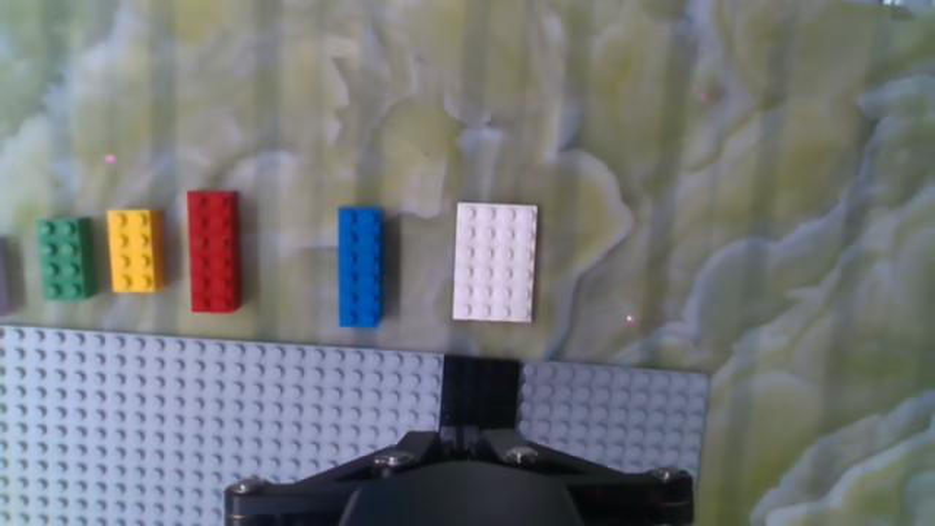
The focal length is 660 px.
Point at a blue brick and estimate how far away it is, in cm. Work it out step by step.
Position in the image: (358, 219)
Edge pixels: (360, 208), (360, 326)
Span in the image = 326 - 208 = 118 px
Real span ~ 4.7 cm
Distance = focal length * real span / span in the image = 660 * 4.7 / 118 = 26.3 cm
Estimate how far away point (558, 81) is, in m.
0.261
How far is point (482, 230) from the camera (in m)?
0.266
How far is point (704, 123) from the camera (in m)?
0.264
